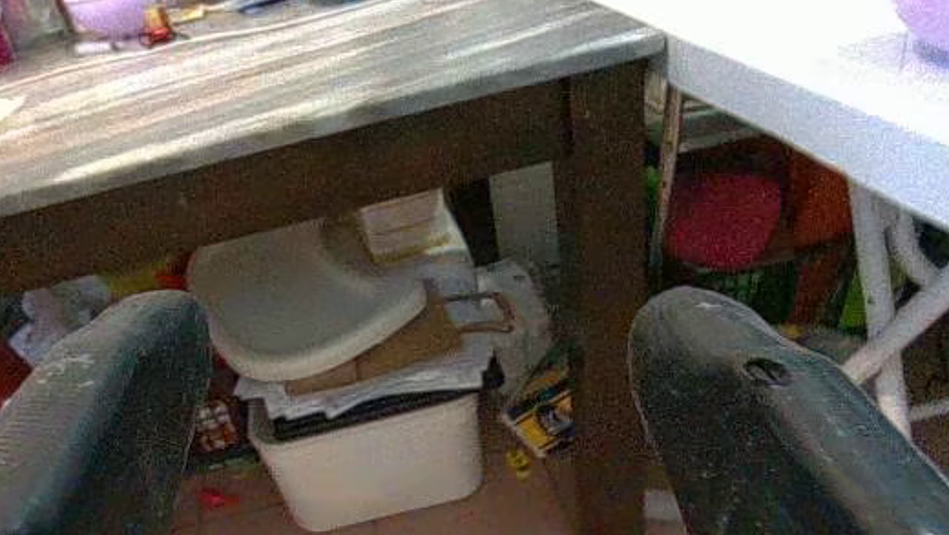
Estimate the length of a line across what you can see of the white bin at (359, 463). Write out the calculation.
True size ≈ 29.9 cm
Endpoints: (268, 467), (480, 458)
Size in pixels = √((480 - 268)² + (467 - 458)²) = 212 px
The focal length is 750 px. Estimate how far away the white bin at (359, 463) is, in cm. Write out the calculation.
Distance from the camera = focal length · true size / size in pixels = 750 · 29.9 / 212 = 105.8 cm
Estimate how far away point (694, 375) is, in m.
0.083
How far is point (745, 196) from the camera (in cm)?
101.1
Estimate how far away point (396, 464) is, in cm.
103.2
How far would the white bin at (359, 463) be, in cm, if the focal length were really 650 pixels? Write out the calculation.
Distance from the camera = focal length · true size / size in pixels = 650 · 29.9 / 212 = 91.7 cm
